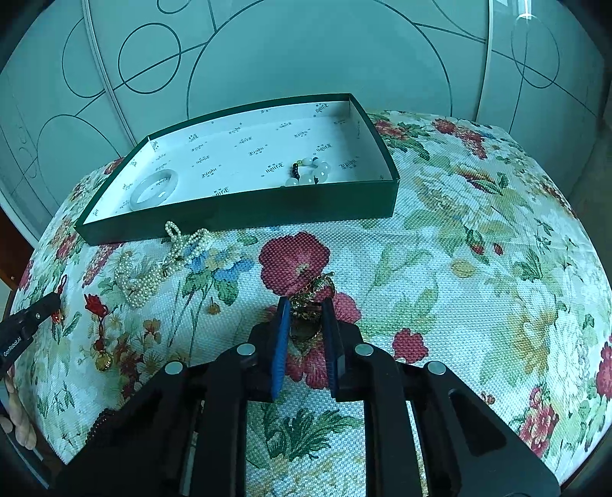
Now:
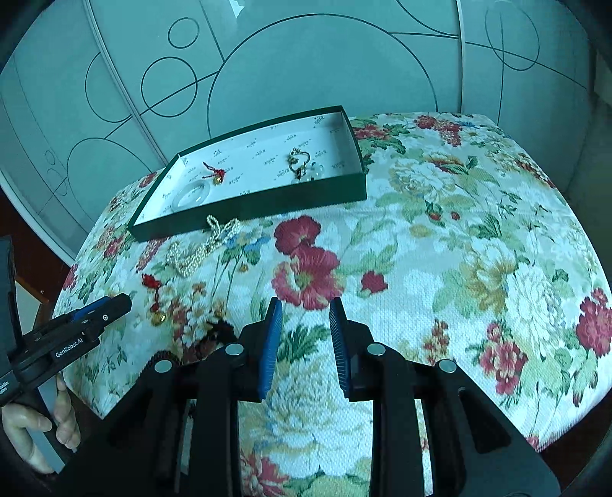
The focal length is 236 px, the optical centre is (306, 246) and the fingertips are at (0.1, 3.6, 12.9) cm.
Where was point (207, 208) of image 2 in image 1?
[170, 210]
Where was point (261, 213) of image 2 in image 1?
[241, 224]
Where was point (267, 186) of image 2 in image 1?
[253, 186]
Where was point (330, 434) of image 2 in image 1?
out of view
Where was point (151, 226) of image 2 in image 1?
[103, 226]
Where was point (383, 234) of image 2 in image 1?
[418, 271]
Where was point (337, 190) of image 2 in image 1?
[352, 200]
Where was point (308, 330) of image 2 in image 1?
[315, 417]
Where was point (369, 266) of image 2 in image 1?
[403, 321]
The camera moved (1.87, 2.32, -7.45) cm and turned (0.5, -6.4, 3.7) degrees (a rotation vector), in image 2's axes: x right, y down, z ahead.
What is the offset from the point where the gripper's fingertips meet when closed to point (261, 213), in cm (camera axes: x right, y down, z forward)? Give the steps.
Match in image 1: (241, 224)
Lens distortion: small
With the camera's turn undone = (241, 224) rotated by (-0.5, 6.4, -3.7) degrees = (267, 230)
Parallax in y = 230 - 213 = 17 px
Pixels from centre = 230 - 246 = -16 px
Depth = (focal length × move down - pixels from centre × move ahead) / parallax = (236 × 2.32 - (-16) × (-7.45)) / 17 = (547.52 - 119.2) / 17 = 428.32 / 17 = 25.2 cm
Right of the camera = (x - centre x) × depth / focal length = (261 - 306) × 25.2 / 236 = -4.8 cm
Down from the camera = (y - centre y) × depth / focal length = (213 - 246) × 25.2 / 236 = -3.5 cm
Offset = (right, down, depth) - fingertips = (-4.8, -3.5, 25.2) - (0.1, 3.6, 12.9) = (-4.9, -7.1, 12.3) cm
If I closed now, would that point be between the fingertips? no
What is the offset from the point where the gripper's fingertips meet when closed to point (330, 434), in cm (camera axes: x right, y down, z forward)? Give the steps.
Match in image 1: out of view, so can't triangulate
Depth by eye ≈ 11.5 cm
Right of the camera ≈ 1.5 cm
Down from the camera ≈ 12.1 cm
Offset = (right, down, depth) - fingertips = (1.5, 12.1, 11.5) - (0.1, 3.6, 12.9) = (1.4, 8.5, -1.4) cm
If I closed now, would that point be between the fingertips? no
